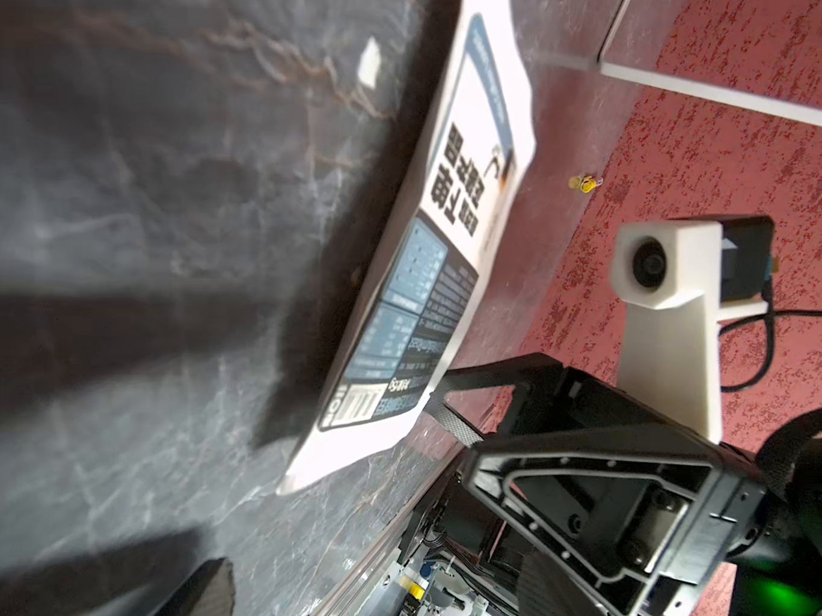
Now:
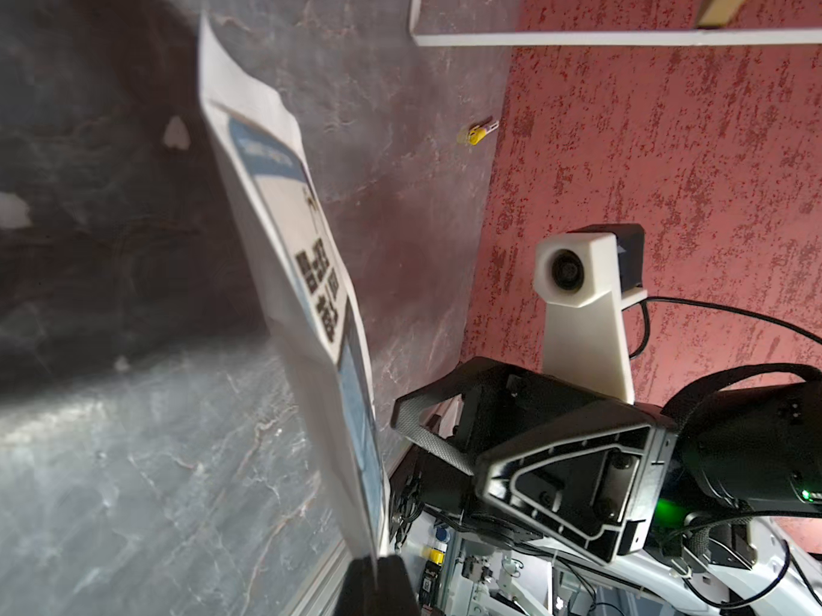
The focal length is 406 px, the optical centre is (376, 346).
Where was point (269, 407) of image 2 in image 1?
hidden
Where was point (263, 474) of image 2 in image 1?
hidden
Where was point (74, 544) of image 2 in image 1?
[259, 444]
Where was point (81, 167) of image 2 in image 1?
[420, 45]
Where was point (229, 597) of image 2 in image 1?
[306, 560]
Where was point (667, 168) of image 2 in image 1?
hidden
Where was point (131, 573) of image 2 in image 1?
[272, 498]
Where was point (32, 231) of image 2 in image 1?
[373, 89]
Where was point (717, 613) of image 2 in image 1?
out of view
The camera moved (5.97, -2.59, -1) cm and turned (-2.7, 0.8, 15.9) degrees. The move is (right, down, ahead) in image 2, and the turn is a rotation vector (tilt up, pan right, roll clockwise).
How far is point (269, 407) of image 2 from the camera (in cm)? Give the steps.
In image 1: hidden, so can't triangulate
Depth ≈ 18.9 cm
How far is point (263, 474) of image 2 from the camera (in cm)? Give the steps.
In image 1: hidden, so can't triangulate
Depth ≈ 19.6 cm
